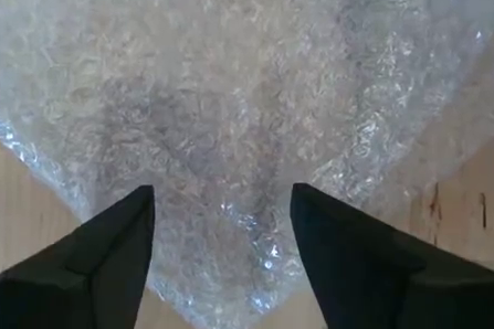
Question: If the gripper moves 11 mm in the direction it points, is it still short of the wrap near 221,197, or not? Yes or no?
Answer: Yes.

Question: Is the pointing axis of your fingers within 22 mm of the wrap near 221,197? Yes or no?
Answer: Yes.

